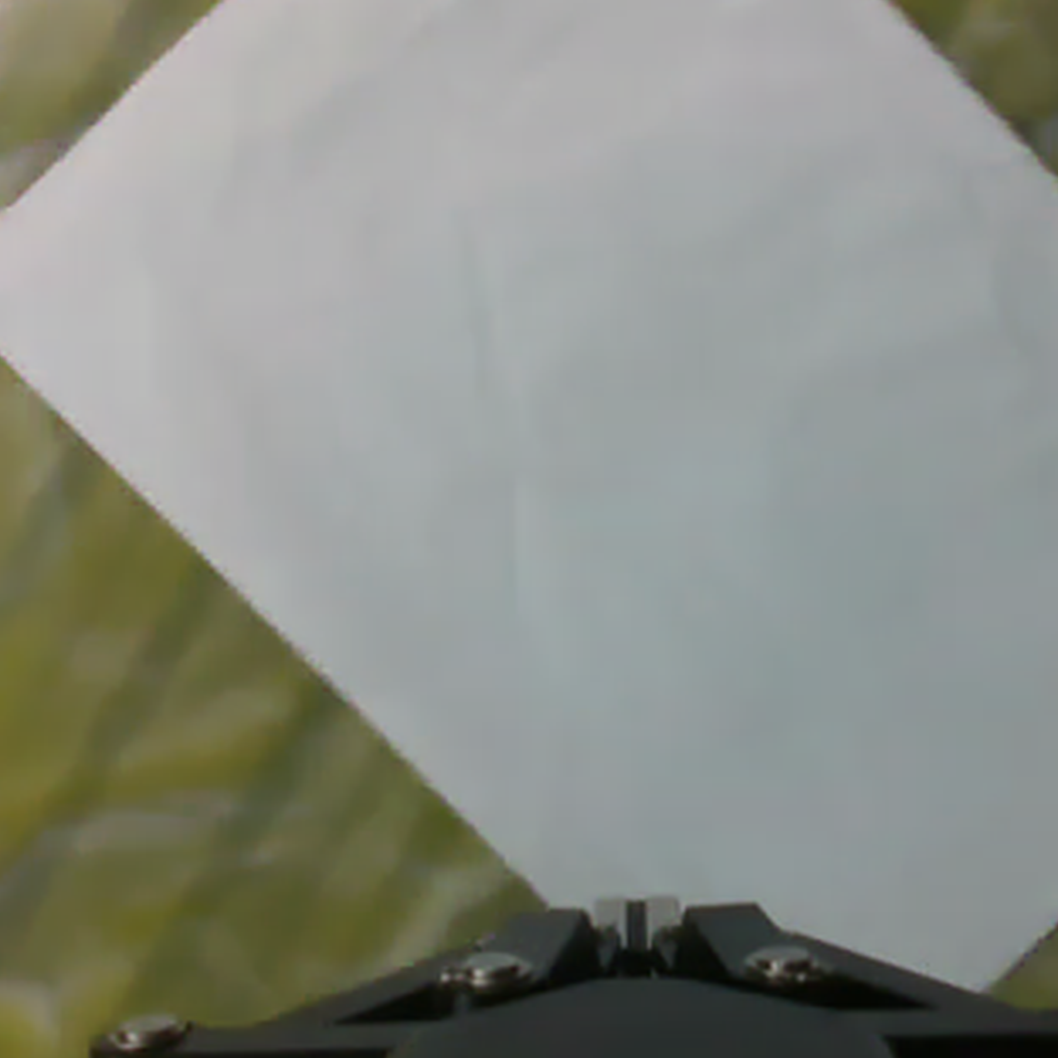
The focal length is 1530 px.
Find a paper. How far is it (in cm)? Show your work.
Pixel: (557, 286)
Edge pixels: (383, 732), (1003, 124)
Apparent size = sqrt((1003 - 383)^2 + (732 - 124)^2) = 868 px
True size: about 20.9 cm
Distance = focal length * true size / apparent size = 1530 * 20.9 / 868 = 36.8 cm
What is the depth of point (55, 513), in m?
0.374
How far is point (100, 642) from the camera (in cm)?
37.6
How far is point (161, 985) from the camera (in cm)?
38.0
